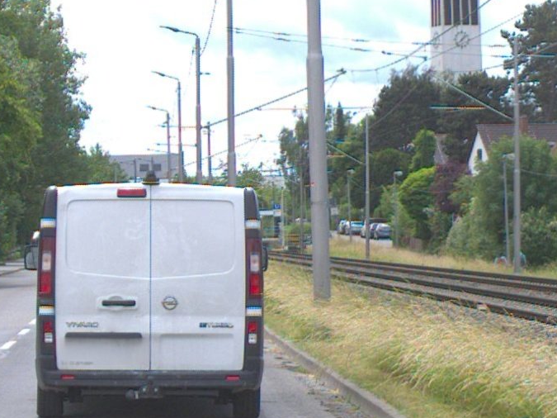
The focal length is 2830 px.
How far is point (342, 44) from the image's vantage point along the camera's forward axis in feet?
122

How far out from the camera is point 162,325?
861 inches

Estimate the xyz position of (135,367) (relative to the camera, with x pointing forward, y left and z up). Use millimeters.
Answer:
(21838, 1105, -1217)

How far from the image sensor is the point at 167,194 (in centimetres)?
2198

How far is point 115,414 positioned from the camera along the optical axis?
23.5 meters

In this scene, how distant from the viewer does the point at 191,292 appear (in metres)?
21.9

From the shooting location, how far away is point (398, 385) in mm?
26099

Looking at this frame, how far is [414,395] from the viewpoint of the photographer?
970 inches

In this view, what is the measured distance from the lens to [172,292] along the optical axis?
858 inches

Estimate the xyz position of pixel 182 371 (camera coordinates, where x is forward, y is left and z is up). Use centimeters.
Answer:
(2187, 74, -125)

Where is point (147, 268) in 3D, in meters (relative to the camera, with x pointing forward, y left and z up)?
(21.89, 1.01, -0.46)

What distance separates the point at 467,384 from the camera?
22.4 m
